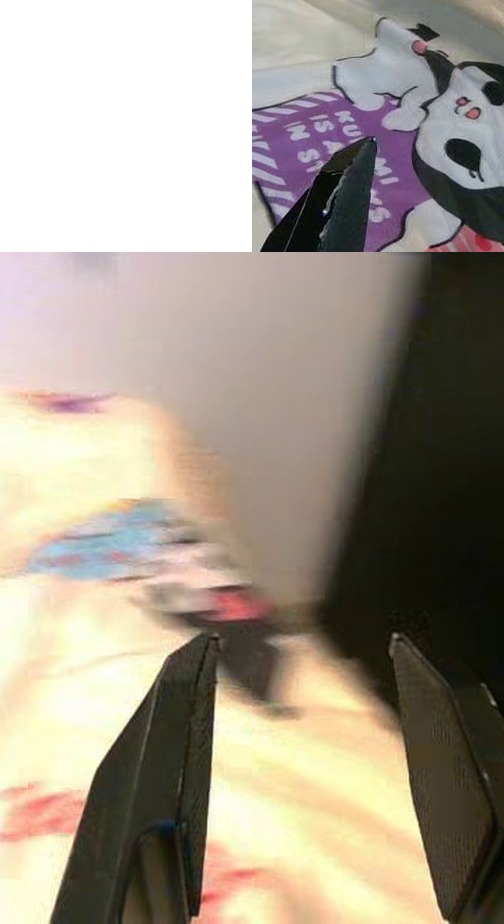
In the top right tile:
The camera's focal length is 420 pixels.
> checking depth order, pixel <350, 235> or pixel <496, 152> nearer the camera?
Pixel <350, 235>
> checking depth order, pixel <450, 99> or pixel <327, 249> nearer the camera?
Pixel <327, 249>
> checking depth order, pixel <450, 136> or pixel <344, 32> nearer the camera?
Pixel <450, 136>
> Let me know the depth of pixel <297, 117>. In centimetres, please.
Around 23.6 centimetres
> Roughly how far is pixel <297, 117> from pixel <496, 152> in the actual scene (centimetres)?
Around 11.0 centimetres
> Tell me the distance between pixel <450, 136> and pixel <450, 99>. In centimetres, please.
Around 3.1 centimetres
